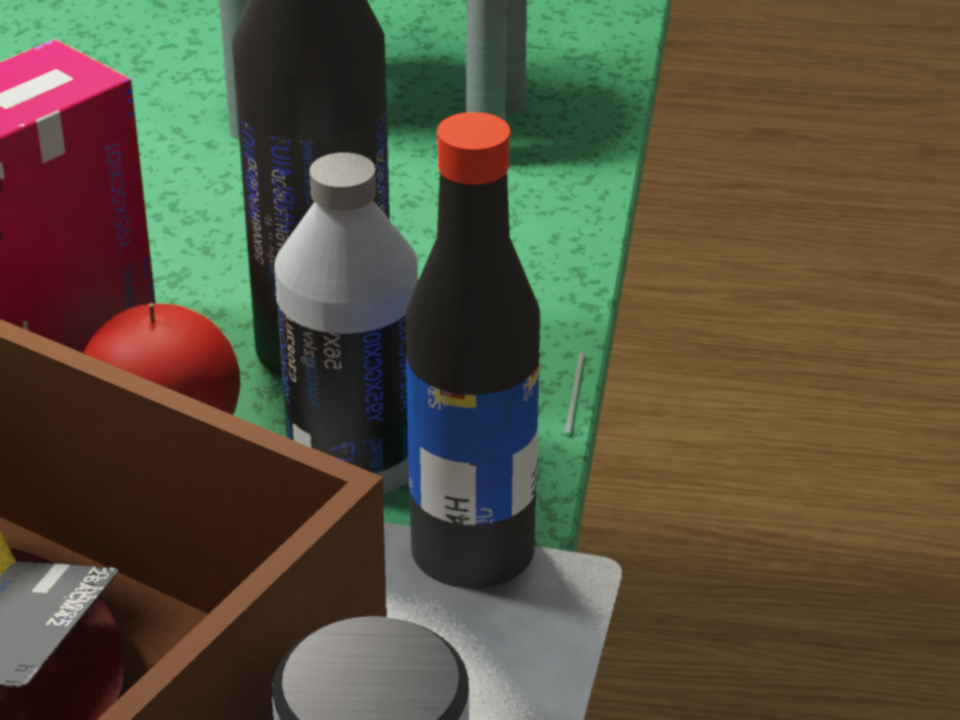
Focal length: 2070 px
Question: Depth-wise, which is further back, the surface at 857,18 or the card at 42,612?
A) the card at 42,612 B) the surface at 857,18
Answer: B

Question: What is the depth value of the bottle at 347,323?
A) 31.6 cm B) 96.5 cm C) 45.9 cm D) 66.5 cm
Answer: B

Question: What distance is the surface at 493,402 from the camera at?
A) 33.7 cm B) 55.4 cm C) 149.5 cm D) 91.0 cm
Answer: D

